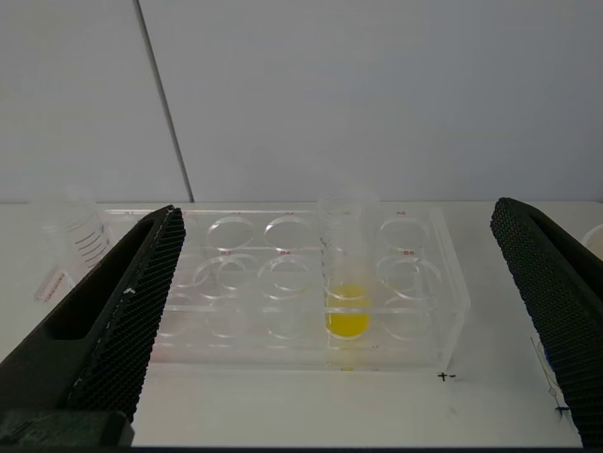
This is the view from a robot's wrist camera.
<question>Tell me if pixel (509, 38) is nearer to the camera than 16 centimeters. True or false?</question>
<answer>false</answer>
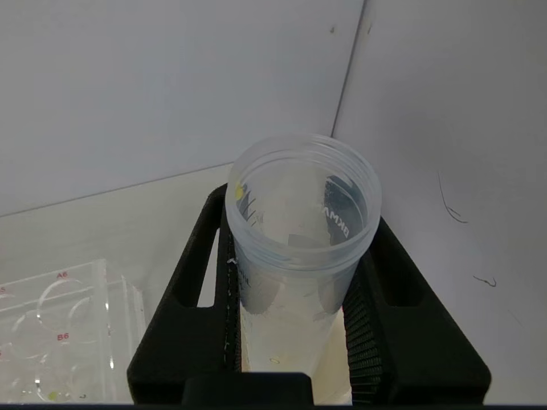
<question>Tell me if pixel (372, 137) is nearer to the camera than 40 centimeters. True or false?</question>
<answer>true</answer>
